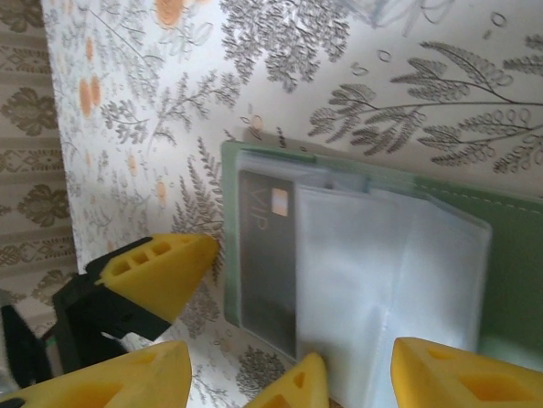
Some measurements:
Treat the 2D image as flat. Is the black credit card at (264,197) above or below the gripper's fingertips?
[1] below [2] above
2
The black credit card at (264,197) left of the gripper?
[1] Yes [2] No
1
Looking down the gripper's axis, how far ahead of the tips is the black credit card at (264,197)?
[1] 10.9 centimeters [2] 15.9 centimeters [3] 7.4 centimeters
3
